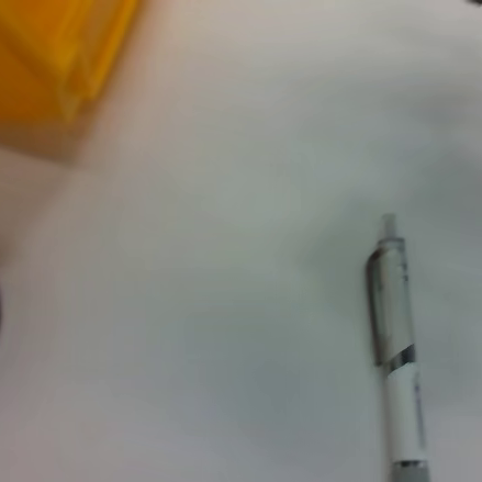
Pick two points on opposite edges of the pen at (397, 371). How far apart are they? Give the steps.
Physical size ≈ 1.2 cm
Endpoints: (383, 373), (417, 369)
Apparent size = √((417 - 383)² + (373 - 369)²) = 34 px
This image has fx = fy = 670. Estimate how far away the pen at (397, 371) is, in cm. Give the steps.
Depth = focal length · physical size / apparent size = 670 · 1.2 / 34 = 23.6 cm
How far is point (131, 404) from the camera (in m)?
0.237
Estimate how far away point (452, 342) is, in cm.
25.6
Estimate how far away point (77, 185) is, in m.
0.271
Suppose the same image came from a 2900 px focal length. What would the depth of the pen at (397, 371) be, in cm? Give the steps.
Depth = focal length · physical size / apparent size = 2900 · 1.2 / 34 = 102.4 cm
